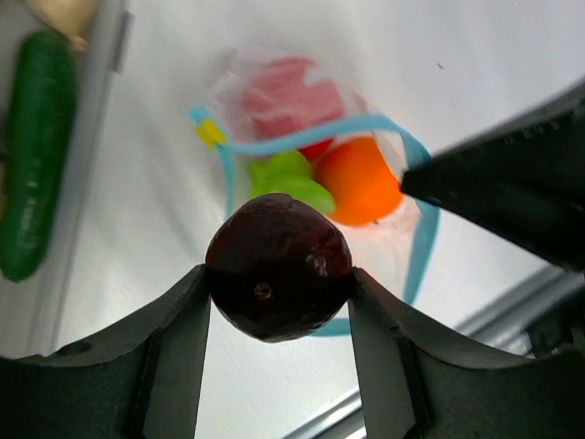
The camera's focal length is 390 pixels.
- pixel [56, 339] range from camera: 30.4 centimetres
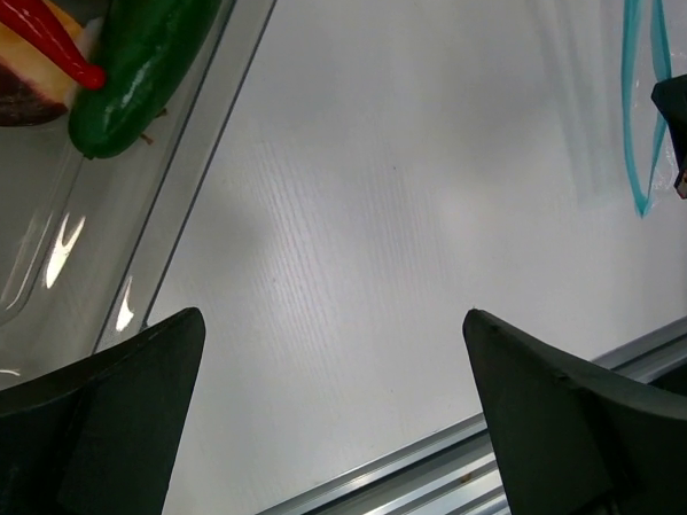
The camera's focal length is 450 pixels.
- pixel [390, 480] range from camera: 35.7 centimetres
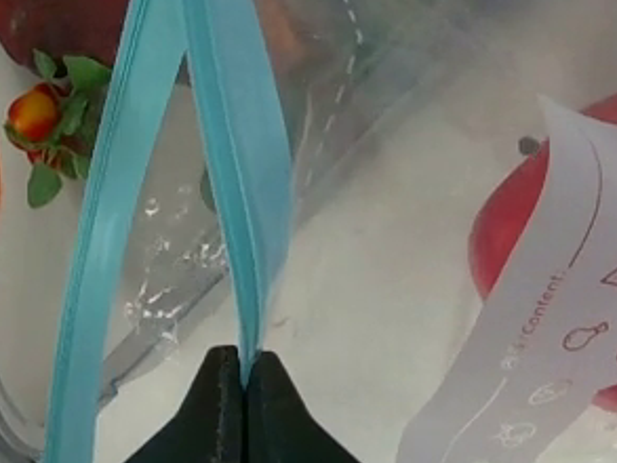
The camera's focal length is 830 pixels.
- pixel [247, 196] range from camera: 12.5 centimetres
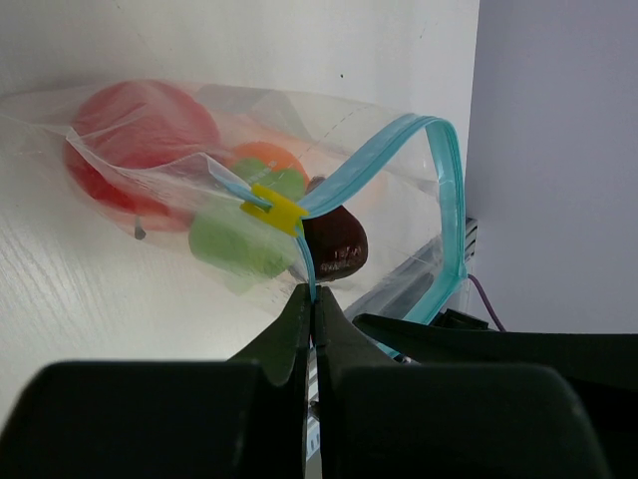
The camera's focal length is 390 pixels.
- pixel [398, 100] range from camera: 45.2 centimetres
